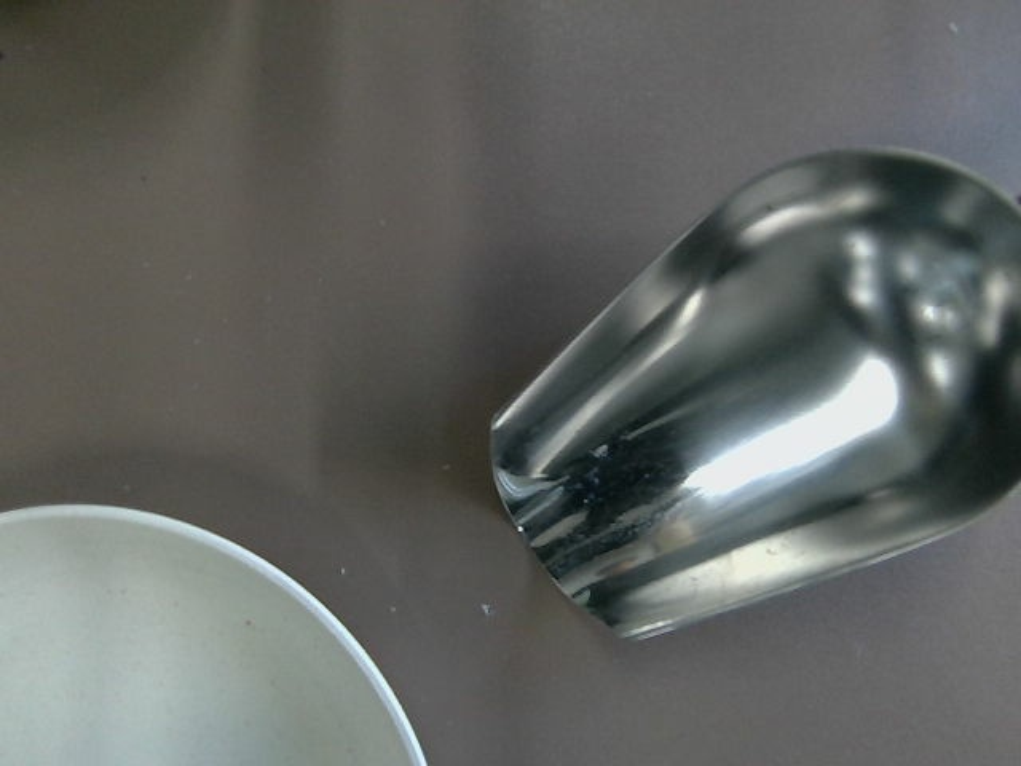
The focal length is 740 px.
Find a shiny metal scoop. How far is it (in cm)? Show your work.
Location: (788, 407)
Opposite edges: (713, 212), (833, 573)
Size in pixels = sqrt((833 - 713)^2 + (573 - 212)^2) = 380 px
Real size ≈ 10.0 cm
Depth = focal length * real size / size in pixels = 740 * 10.0 / 380 = 19.5 cm
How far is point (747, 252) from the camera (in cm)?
19.5
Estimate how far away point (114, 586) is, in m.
0.224
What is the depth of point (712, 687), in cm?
21.7
